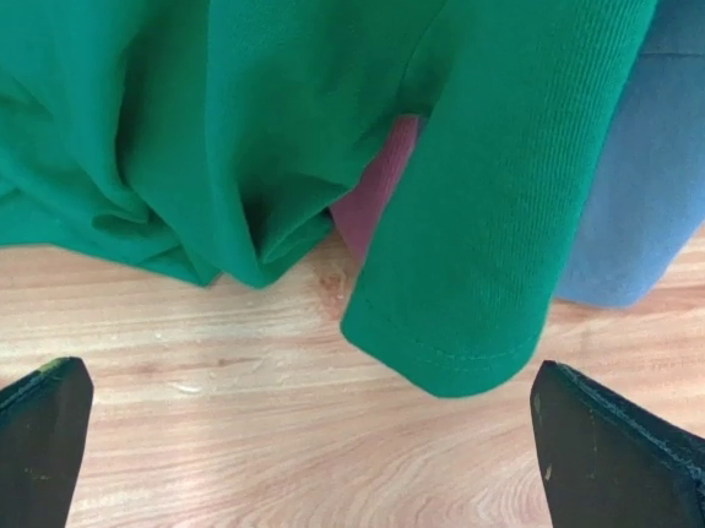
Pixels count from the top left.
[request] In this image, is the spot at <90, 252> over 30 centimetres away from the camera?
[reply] Yes.
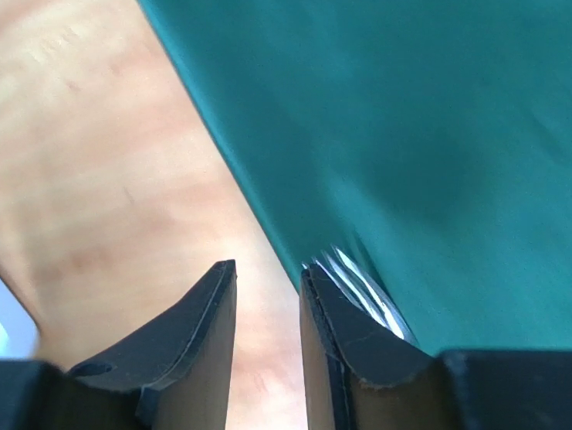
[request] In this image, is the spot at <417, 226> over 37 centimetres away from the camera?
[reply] No.
